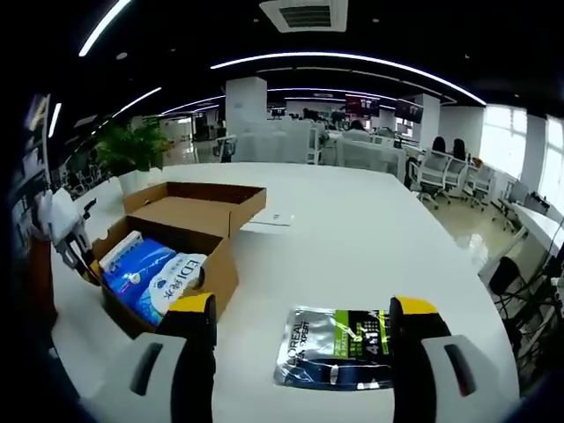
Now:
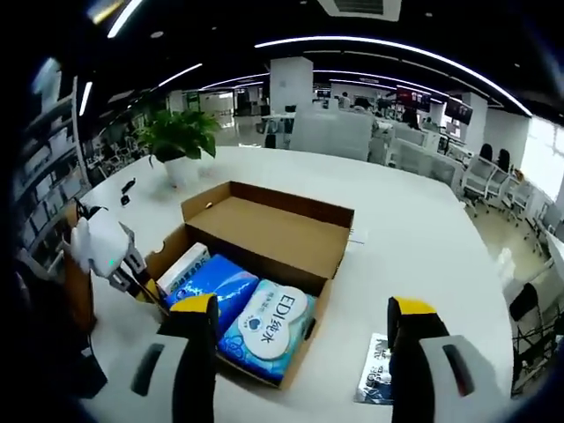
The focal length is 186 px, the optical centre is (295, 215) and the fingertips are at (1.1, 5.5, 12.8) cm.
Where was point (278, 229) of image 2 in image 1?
[198, 211]
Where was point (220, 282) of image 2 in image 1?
[145, 256]
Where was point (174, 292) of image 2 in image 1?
[110, 269]
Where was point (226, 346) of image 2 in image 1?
[139, 307]
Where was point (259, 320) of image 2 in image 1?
[166, 280]
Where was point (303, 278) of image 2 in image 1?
[207, 243]
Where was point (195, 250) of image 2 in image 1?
[131, 236]
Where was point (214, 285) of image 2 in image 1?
[140, 258]
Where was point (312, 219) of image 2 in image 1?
[231, 204]
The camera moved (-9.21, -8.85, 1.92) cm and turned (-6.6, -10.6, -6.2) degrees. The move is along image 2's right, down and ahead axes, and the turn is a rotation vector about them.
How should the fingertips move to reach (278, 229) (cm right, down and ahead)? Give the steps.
Match in image 1: (198, 211)
Lens distortion: small
Without the rotation = (198, 211) rotated by (6.6, 10.6, 6.2) degrees = (239, 182)
Disparity in y = 182 - 229 = -47 px
Pixels from centre = 182 - 215 = -33 px
Depth = (focal length * move down - pixels from centre * move ahead) / disparity = (186 * (-8.85) - (-33) * 1.92) / (-47) = (-1646.1 - (-63.36)) / (-47) = -1582.74 / (-47) = 33.7 cm
Right of the camera = (x - centre x) * depth / focal length = (278 - 295) * 33.7 / 186 = -3.1 cm
Down from the camera = (y - centre y) * depth / focal length = (229 - 215) * 33.7 / 186 = 2.5 cm
Offset = (right, down, depth) - fingertips = (-3.1, 2.5, 33.7) - (1.1, 5.5, 12.8) = (-4.2, -3.0, 20.9) cm
Would the fingertips close on that exact spot? no
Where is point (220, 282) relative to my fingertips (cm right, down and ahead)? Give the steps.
Match in image 1: (145, 256)
Lens distortion: large, but it mostly cancels out here
Without the rotation = (145, 256) rotated by (6.6, 10.6, 6.2) degrees = (194, 218)
Disparity in y = 218 - 282 = -64 px
Pixels from centre = 218 - 215 = 3 px
Depth = (focal length * move down - pixels from centre * move ahead) / disparity = (186 * (-8.85) - 3 * 1.92) / (-64) = (-1646.1 - 5.76) / (-64) = -1651.86 / (-64) = 25.8 cm
Right of the camera ≈ -11.6 cm
Down from the camera ≈ 10.5 cm
Offset = (right, down, depth) - fingertips = (-11.6, 10.5, 25.8) - (1.1, 5.5, 12.8) = (-12.7, 5.0, 13.0) cm
Would the fingertips close on that exact spot? no
